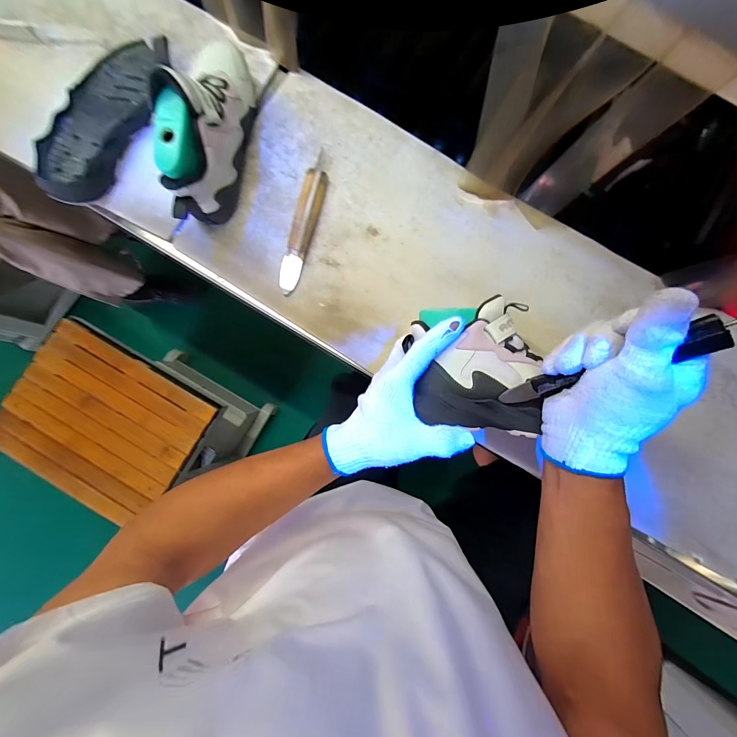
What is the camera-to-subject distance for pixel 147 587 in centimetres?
26.2

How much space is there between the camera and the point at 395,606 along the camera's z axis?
0.305 meters

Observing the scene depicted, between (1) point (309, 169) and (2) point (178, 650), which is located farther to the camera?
(1) point (309, 169)

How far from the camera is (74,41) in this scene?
466mm

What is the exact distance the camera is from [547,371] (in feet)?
0.959

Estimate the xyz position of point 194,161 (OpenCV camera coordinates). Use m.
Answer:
(-0.181, -0.217, 0.353)

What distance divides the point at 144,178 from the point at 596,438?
23.00 inches

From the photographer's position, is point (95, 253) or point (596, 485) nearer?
point (596, 485)

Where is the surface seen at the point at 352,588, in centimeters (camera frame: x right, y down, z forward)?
(-1.5, 21.6, 33.2)

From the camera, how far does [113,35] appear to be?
0.465m

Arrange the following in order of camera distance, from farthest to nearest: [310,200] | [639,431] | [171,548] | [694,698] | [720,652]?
[720,652] > [694,698] > [310,200] > [171,548] > [639,431]

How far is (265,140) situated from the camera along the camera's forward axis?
44.8 centimetres

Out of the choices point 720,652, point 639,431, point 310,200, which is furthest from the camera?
point 720,652

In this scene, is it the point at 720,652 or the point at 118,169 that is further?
the point at 720,652

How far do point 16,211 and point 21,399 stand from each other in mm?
384

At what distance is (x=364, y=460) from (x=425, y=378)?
0.340 feet

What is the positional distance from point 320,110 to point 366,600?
58.6 centimetres

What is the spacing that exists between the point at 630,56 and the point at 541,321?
0.250m

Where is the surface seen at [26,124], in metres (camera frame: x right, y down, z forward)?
(-0.456, -0.325, 0.450)

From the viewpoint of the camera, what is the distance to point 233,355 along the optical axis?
1.234 meters

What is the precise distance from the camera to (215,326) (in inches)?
47.44

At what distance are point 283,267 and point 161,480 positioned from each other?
1.662 ft

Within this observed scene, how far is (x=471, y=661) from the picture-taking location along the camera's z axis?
24.6 centimetres
